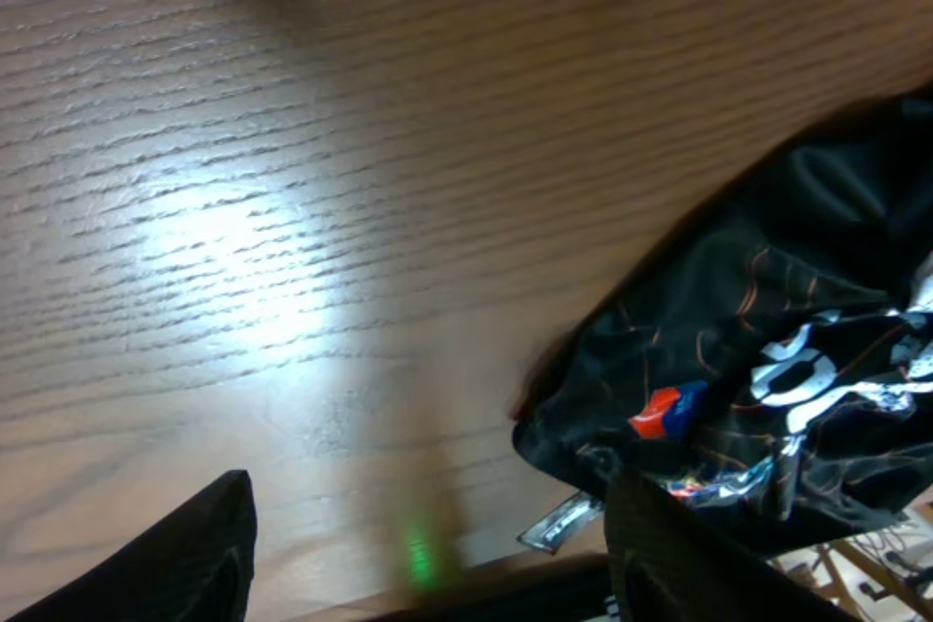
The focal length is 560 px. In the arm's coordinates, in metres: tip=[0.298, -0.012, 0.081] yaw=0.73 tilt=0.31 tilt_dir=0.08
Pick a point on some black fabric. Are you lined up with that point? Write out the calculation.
Black fabric: at (783, 270)
Going straight down, the gripper lands at: (350, 247)
Gap right in the picture: about 0.151 m
Gap up in the picture: about -0.020 m
Picture right, in the arm's axes = (cos(yaw), sin(yaw)) = (cos(0.73), sin(0.73)) = (0.745, 0.667)
Picture up, in the arm's axes = (-sin(yaw), cos(yaw)) = (-0.667, 0.745)
Move = gap right * picture right + gap up * picture up = 0.151 * (0.745, 0.667) + (-0.020) * (-0.667, 0.745) = (0.126, 0.086) m
Goal = tip + move = (0.298, -0.012) + (0.126, 0.086) = (0.424, 0.074) m
Distance to move = sqrt(0.126^2 + 0.086^2) = 0.153 m
Lined up (within 0.02 m)? 0.153 >= 0.02, so no
